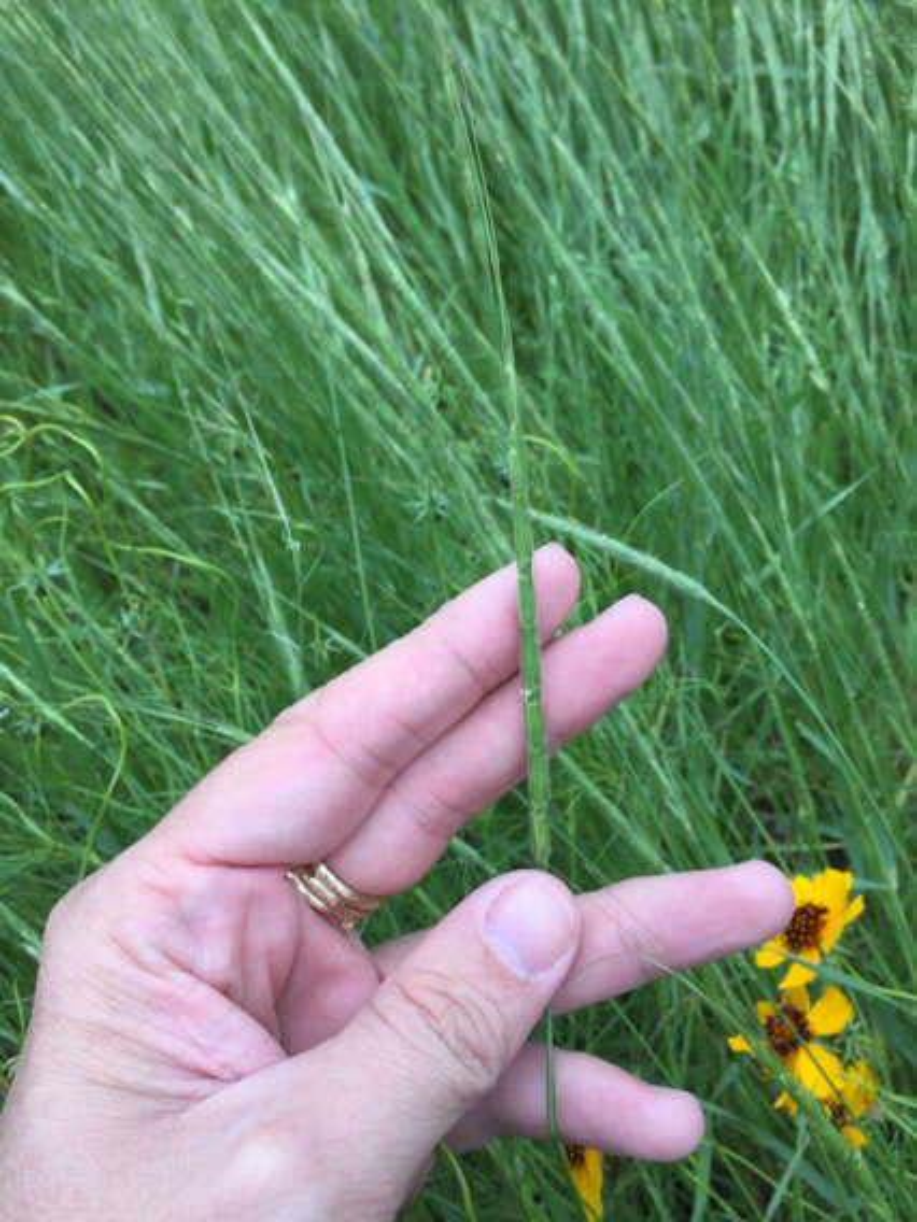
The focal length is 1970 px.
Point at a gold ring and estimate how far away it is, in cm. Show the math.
Pixel: (332, 893)
Opposite edges: (289, 870), (367, 915)
Size in pixels = sqrt((367 - 289)^2 + (915 - 870)^2) = 90 px
Real size: about 1.6 cm
Depth = focal length * real size / size in pixels = 1970 * 1.6 / 90 = 35.0 cm
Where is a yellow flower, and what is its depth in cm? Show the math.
Pixel: (812, 924)
Opposite edges: (780, 986), (844, 872)
Size in pixels = sqrt((844 - 780)^2 + (986 - 872)^2) = 131 px
Real size: about 2.2 cm
Depth = focal length * real size / size in pixels = 1970 * 2.2 / 131 = 33.1 cm
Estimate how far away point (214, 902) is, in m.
0.322
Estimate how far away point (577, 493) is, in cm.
41.7
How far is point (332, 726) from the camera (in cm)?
32.7
